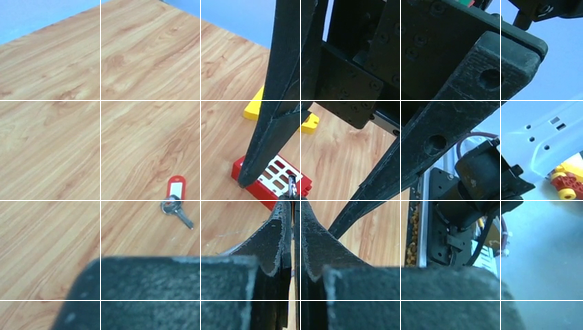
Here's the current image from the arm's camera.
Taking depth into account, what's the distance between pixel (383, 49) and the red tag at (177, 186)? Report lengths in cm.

33.7 cm

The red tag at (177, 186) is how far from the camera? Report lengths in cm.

39.6 cm

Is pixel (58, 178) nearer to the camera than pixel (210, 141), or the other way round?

pixel (58, 178)

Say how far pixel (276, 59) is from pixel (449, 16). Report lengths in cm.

7.4 cm

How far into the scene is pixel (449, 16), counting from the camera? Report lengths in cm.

11.0 cm

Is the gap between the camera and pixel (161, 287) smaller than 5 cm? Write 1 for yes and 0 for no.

1

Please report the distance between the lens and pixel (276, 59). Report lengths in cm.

14.2 cm

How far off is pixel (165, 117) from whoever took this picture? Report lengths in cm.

46.9 cm

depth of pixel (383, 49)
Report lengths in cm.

13.7 cm

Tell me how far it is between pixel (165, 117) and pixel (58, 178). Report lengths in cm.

16.5 cm

